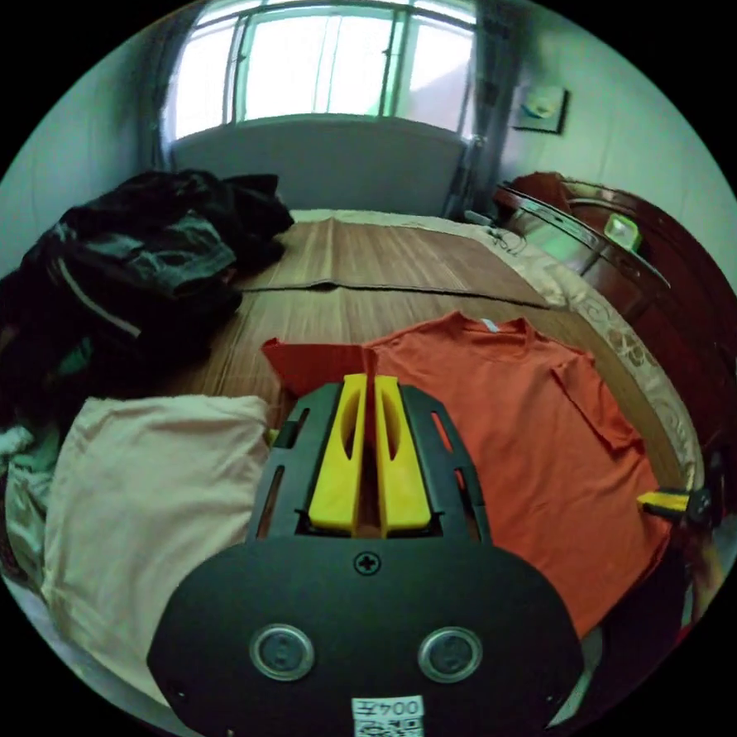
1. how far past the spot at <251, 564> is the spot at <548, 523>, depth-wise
23.2 cm
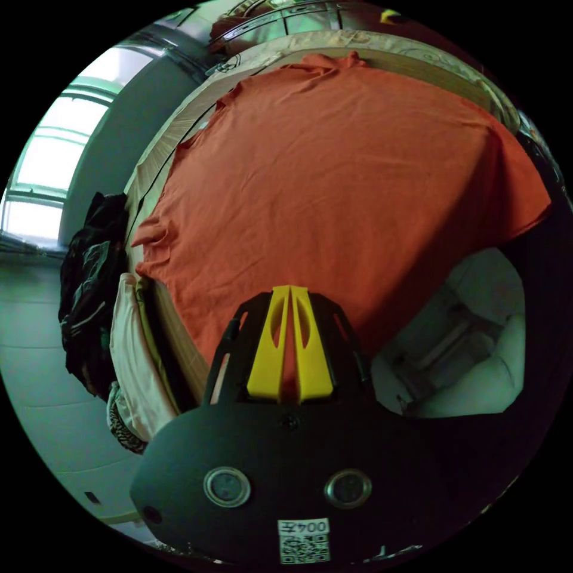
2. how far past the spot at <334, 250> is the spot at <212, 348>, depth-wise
6.1 cm
